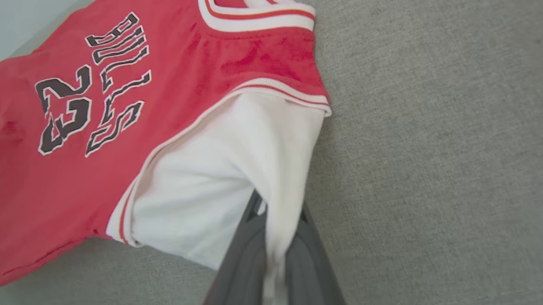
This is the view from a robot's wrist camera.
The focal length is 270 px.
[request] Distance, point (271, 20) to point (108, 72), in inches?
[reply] 6.5 in.
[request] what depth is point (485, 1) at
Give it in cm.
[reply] 13.8 cm.
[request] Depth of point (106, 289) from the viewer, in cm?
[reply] 22.6 cm.
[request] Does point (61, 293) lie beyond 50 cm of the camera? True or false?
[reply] False.
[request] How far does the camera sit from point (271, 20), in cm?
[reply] 17.2 cm.
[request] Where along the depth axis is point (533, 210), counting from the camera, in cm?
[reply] 11.9 cm.
